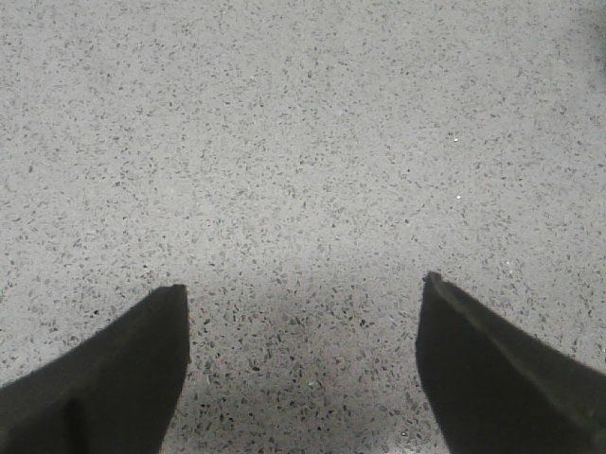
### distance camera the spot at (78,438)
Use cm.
approx. 6.9 cm

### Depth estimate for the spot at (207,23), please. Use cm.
approx. 31.2 cm

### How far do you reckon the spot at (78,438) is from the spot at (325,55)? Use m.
approx. 0.276 m

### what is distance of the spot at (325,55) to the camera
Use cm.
approx. 30.6 cm

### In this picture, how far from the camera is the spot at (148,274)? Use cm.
approx. 24.0 cm

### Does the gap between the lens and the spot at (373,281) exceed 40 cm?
no

